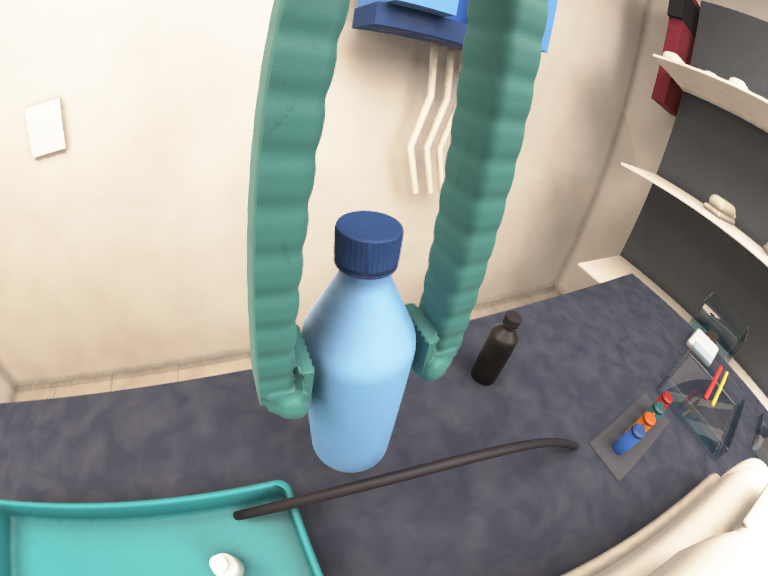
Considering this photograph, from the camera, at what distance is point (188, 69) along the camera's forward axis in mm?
646

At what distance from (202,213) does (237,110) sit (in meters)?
0.335

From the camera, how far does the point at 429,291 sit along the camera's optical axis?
0.689 ft

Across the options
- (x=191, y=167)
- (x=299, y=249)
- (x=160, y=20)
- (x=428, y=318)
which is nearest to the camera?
(x=299, y=249)

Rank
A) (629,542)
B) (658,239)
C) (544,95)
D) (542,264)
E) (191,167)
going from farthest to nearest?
(542,264) → (658,239) → (544,95) → (191,167) → (629,542)

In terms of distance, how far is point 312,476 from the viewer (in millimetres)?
344

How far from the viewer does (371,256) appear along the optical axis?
0.509 ft

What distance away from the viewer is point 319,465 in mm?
357

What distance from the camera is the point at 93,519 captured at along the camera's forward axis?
0.697ft

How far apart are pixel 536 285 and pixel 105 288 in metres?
2.260

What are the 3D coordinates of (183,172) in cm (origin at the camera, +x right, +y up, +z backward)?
(-58.4, 33.7, -81.5)

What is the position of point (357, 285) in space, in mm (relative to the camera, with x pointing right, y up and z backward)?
(-13, 1, -169)

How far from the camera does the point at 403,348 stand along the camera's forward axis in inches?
7.47

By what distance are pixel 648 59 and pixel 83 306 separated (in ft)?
9.369

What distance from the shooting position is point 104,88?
1.816ft

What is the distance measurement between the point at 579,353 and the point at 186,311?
123.6 centimetres

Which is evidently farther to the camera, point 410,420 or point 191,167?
point 191,167

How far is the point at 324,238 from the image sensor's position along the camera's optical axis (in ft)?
3.847

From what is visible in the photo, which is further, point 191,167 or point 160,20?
point 191,167

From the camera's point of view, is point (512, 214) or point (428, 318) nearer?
point (428, 318)

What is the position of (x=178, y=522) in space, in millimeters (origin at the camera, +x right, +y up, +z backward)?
(-225, -257, -254)

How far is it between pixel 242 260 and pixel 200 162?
37.6 cm

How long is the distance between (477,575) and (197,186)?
108.5 centimetres
